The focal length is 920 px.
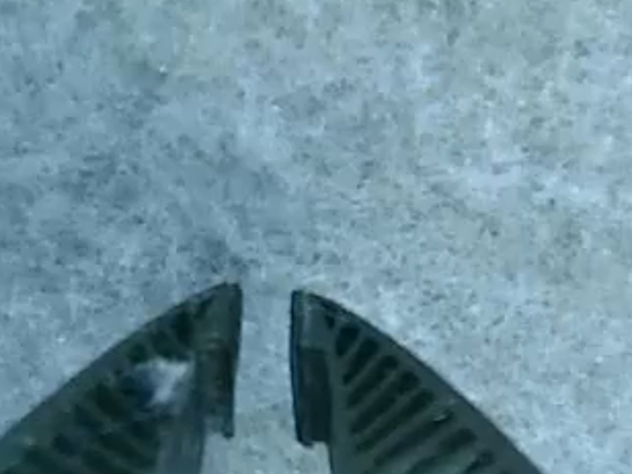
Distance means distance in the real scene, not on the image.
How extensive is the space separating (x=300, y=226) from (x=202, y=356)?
0.033 meters

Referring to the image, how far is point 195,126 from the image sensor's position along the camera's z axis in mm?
135

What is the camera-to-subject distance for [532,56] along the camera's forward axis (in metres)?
0.139

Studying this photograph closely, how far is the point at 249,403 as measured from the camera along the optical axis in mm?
135

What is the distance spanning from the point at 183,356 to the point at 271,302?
2.6 cm

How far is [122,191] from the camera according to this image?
0.439ft

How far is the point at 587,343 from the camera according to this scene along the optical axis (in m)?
0.140

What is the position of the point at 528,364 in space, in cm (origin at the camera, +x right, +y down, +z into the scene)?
(3.1, 1.9, 13.9)

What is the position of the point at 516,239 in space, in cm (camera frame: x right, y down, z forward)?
(3.0, 0.0, 13.9)

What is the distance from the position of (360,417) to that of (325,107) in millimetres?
50

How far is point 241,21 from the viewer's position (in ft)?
0.443

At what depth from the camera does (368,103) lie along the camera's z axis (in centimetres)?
13.7

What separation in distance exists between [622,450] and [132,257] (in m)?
0.077

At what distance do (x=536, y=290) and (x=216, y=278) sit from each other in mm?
47

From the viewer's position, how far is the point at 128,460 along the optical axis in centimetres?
9.6

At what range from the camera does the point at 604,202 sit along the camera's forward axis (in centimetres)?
14.0

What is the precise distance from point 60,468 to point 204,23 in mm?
68

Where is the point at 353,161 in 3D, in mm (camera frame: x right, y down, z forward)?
(6, -11, 136)
